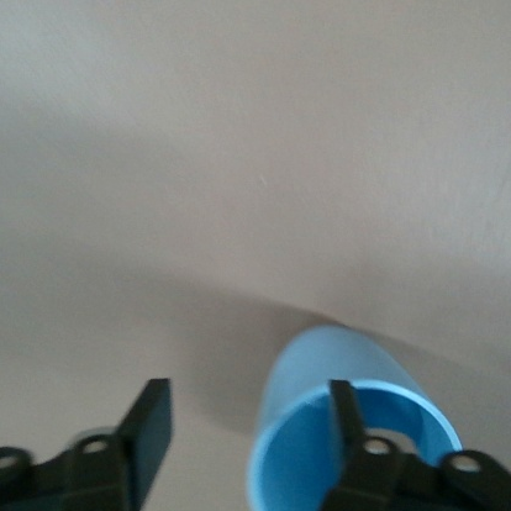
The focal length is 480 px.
From the fingertips, the distance to the blue cup comes to 2 inches.
